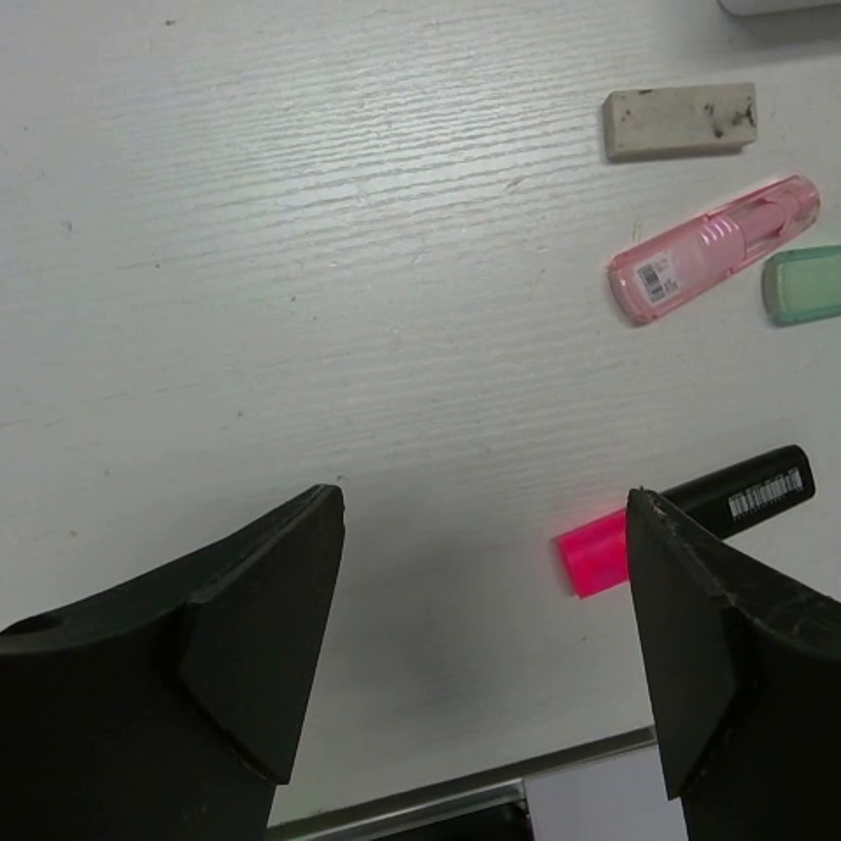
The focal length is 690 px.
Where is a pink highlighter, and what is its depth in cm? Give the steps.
Position in the image: (680, 263)
Opposite edges: (616, 297), (819, 195)
Size in the image = sqrt((819 - 616)^2 + (297 - 195)^2) = 227 px
True size: about 8.8 cm
Depth = focal length * true size / size in the image = 690 * 8.8 / 227 = 26.7 cm
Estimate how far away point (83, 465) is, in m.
0.239
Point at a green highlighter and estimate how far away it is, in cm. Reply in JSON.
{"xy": [812, 284], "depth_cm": 25.9}
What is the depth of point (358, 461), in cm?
25.4
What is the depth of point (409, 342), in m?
0.251
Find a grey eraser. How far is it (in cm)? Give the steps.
Position in the image: (706, 118)
Opposite edges: (605, 127), (755, 114)
Size in the image = sqrt((755 - 605)^2 + (127 - 114)^2) = 151 px
True size: about 5.6 cm
Depth = focal length * true size / size in the image = 690 * 5.6 / 151 = 25.6 cm
